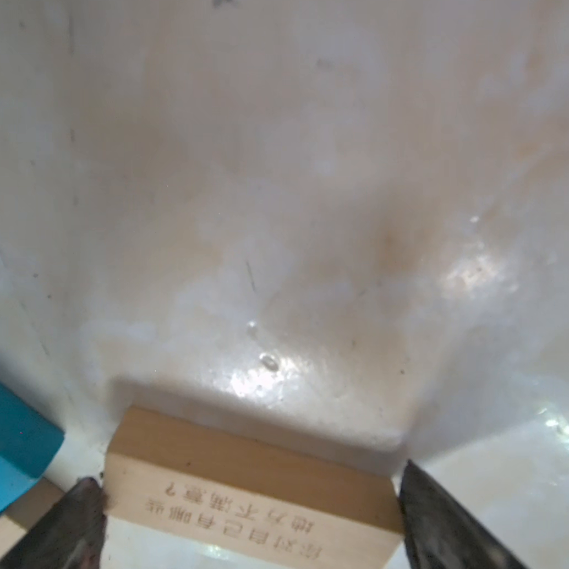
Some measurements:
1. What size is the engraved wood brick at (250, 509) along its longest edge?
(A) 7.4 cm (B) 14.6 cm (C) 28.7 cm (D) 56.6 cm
A
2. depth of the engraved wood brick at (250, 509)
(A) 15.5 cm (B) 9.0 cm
B
